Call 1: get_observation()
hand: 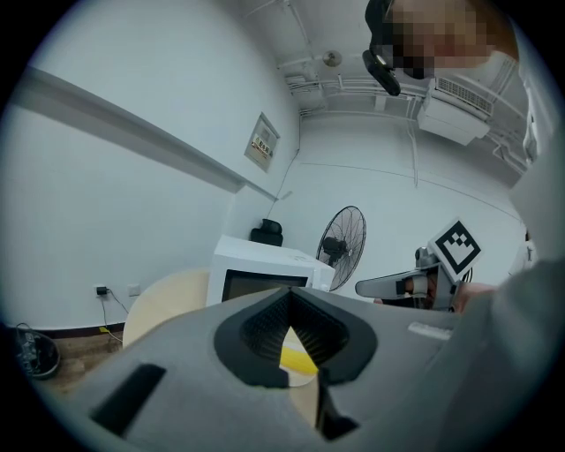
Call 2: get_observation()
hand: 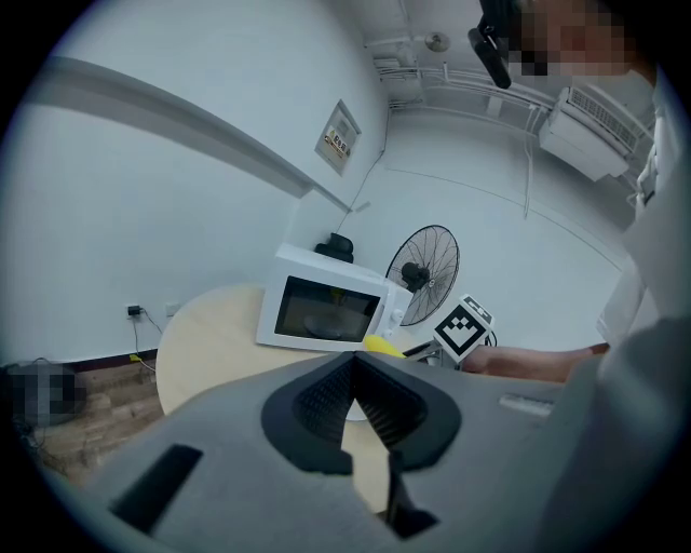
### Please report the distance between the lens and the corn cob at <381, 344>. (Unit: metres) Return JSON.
{"value_m": 0.30}

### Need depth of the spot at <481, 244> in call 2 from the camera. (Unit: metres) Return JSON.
{"value_m": 1.29}

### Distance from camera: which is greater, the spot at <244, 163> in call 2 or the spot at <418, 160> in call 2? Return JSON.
{"value": "spot at <418, 160> in call 2"}

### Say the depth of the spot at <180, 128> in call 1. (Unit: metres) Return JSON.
{"value_m": 0.61}

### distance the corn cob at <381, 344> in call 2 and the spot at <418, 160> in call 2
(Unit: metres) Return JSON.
{"value_m": 2.06}

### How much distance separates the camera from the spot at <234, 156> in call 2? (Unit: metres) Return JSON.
{"value_m": 0.75}

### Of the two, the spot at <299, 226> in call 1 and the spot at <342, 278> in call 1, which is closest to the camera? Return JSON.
{"value": "spot at <342, 278> in call 1"}

